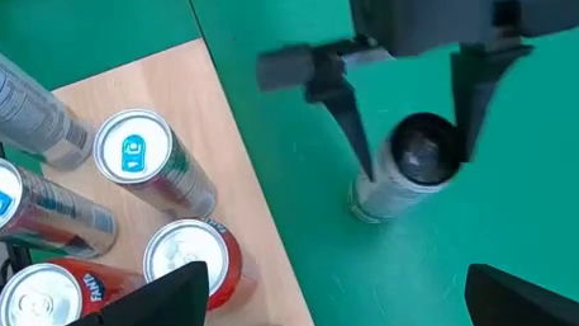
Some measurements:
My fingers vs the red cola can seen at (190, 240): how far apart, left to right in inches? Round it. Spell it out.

Left three inches.

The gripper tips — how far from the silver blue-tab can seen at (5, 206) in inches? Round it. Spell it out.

Ten inches.

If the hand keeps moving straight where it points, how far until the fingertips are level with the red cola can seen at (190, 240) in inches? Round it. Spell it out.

Six inches.

